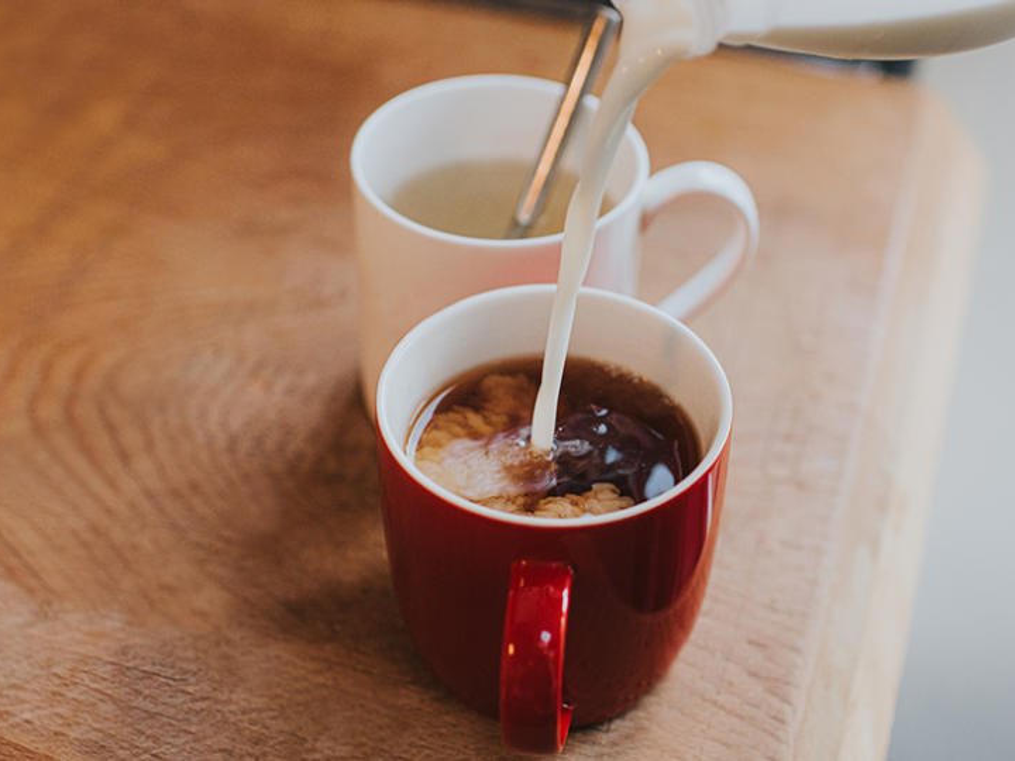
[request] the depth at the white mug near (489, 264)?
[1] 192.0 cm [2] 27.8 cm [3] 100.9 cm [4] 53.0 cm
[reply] 4
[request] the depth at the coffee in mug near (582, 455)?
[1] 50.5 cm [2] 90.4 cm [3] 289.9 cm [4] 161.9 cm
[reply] 1
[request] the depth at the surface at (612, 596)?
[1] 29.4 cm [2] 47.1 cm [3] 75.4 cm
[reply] 2
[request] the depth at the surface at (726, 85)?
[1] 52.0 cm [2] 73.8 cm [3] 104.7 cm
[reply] 2
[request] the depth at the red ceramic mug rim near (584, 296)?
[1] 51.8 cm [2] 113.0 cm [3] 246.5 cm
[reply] 1
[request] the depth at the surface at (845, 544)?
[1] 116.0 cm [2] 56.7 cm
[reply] 2
